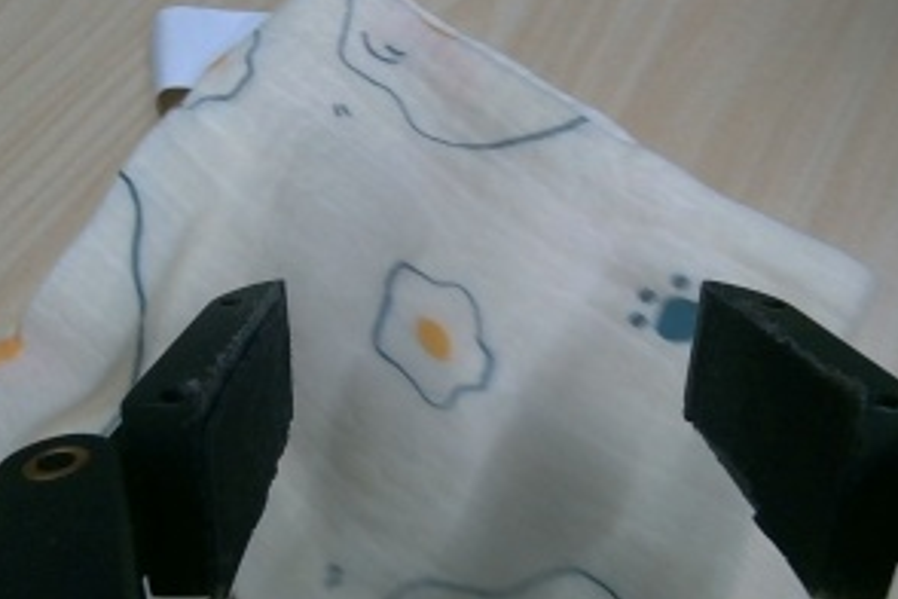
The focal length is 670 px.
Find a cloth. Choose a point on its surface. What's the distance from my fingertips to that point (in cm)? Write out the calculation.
Where the fingertips would meet: at (490, 328), depth ~ 11.4 cm
Cloth: at (508, 511), depth ~ 13.3 cm
Forward = object depth - fingertip depth = 13.3 - 11.4 = 1.9 cm
Right of the fingertips ~ 0.5 cm
Down from the fingertips ~ 3.8 cm
Straight-line distance = sqrt(forward**2 + right**2 + down**2) = sqrt(1.9**2 + 0.5**2 + 3.8**2) = 4.3 cm
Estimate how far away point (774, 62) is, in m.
0.180
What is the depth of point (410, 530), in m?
0.132
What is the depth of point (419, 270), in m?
0.144
